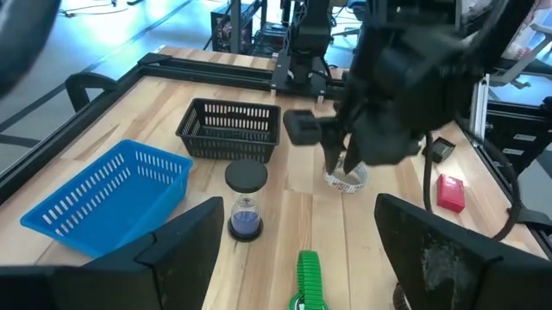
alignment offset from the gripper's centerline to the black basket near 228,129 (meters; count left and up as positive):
(+0.101, -0.071)
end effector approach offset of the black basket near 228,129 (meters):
0.402
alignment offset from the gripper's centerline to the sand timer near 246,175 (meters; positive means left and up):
(+0.045, -0.064)
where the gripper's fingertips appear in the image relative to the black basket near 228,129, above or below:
below
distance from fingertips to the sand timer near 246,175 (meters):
0.194
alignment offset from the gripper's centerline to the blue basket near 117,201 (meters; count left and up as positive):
(+0.226, -0.126)
